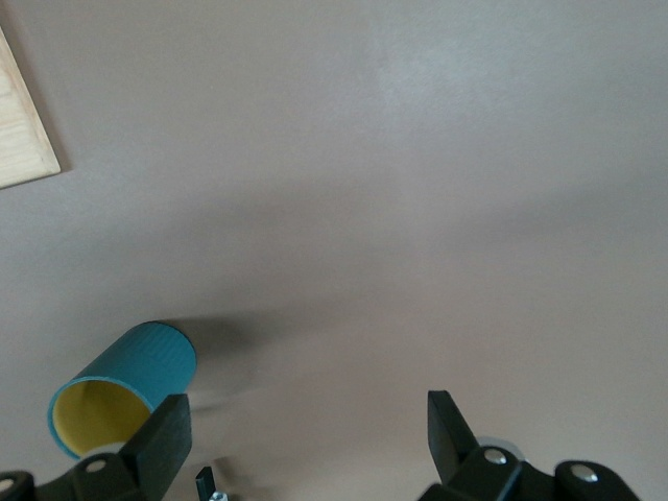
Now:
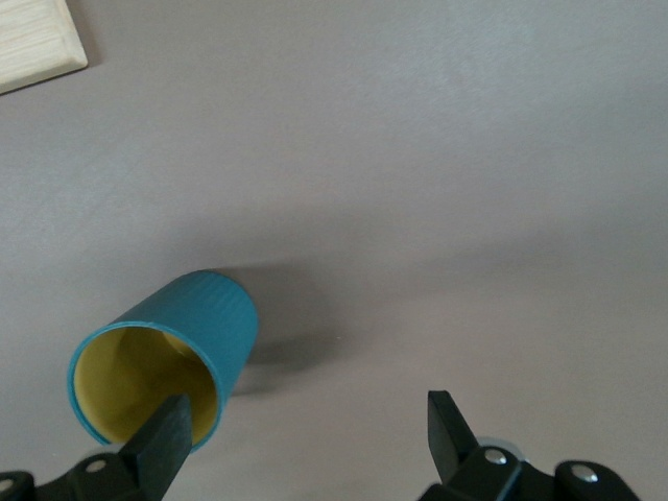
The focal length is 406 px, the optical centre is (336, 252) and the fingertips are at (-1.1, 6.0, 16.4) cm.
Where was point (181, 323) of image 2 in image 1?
[130, 375]
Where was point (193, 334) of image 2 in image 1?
[140, 385]
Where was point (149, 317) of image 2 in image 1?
[106, 372]
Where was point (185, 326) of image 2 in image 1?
[134, 378]
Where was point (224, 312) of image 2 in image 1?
[167, 361]
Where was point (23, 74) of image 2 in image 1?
[11, 182]
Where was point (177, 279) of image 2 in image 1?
[127, 332]
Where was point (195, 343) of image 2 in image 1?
[142, 394]
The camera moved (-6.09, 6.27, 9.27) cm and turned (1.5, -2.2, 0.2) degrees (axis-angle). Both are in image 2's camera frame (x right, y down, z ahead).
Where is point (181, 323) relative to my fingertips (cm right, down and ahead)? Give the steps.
In image 1: (130, 375)
Lens distortion: small
Corrected for the turn = (130, 375) rotated by (-1.5, 2.2, -0.2) degrees = (148, 385)
Shift in y = 385 - 323 = 62 px
Pixels from centre = 385 - 252 = 133 px
Depth = (focal length * move down - pixels from centre * move ahead) / shift = (406 * 6.27 - 133 * 9.27) / 62 = (2545.62 - 1232.91) / 62 = 1312.71 / 62 = 21.2 cm
Right of the camera = (x - centre x) * depth / focal length = (181 - 336) * 21.2 / 406 = -8.1 cm
Down from the camera = (y - centre y) * depth / focal length = (323 - 252) * 21.2 / 406 = 3.7 cm
From the fingertips = (right, down, depth) - fingertips = (-8.1, 3.7, 21.2) - (-1.1, 6.0, 16.4) = (-7.0, -2.3, 4.8) cm
Between the fingers? no
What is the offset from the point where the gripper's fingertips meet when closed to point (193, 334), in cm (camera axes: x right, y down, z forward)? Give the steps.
In image 1: (140, 385)
Lens distortion: small
Corrected for the turn = (140, 385) rotated by (-1.5, 2.2, -0.2) degrees = (158, 395)
Shift in y = 395 - 334 = 61 px
Pixels from centre = 395 - 252 = 143 px
Depth = (focal length * move down - pixels from centre * move ahead) / shift = (406 * 6.27 - 143 * 9.27) / 61 = (2545.62 - 1325.61) / 61 = 1220.01 / 61 = 20.0 cm
Right of the camera = (x - centre x) * depth / focal length = (193 - 336) * 20.0 / 406 = -7.0 cm
Down from the camera = (y - centre y) * depth / focal length = (334 - 252) * 20.0 / 406 = 4.0 cm
From the fingertips = (right, down, depth) - fingertips = (-7.0, 4.0, 20.0) - (-1.1, 6.0, 16.4) = (-5.9, -2.0, 3.6) cm
Between the fingers? no
